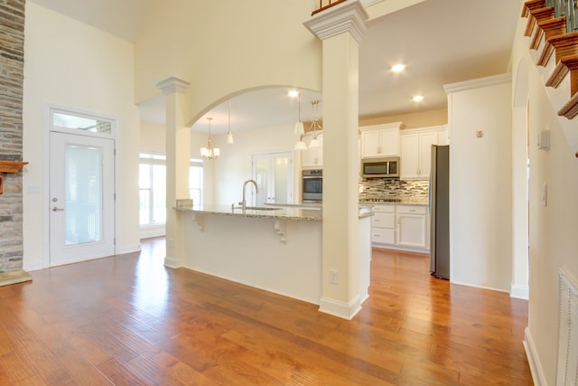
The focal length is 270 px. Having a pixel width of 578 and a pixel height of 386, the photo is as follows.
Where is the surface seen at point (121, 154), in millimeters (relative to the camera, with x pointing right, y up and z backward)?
(-2995, 694, -4871)

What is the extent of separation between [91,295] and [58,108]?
298 cm

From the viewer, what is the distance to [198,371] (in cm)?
176

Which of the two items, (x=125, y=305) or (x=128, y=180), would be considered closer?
(x=125, y=305)

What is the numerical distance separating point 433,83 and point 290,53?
2.36 m

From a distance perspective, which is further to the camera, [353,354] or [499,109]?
[499,109]

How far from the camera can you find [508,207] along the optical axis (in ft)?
10.1

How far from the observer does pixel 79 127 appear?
4.43 m

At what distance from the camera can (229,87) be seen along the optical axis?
11.6ft

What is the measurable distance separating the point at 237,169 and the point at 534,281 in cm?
679

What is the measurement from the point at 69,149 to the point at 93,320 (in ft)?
10.3

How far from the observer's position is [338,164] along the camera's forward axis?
99.0 inches

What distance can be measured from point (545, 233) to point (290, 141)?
556cm

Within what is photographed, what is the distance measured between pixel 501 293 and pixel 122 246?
5695 millimetres

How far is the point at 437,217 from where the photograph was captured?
3676mm

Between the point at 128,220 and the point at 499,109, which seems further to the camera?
the point at 128,220

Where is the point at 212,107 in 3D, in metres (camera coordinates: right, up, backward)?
(-1.07, 1.21, -3.83)

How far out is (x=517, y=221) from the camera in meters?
2.95

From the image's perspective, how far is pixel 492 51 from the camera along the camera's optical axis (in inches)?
121

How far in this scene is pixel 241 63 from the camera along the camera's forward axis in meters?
3.42

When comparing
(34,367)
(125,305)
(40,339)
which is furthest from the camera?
(125,305)

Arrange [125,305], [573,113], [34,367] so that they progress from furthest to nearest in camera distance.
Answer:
1. [125,305]
2. [34,367]
3. [573,113]

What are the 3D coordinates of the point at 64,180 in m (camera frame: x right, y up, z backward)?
(-3.49, 0.20, -4.24)
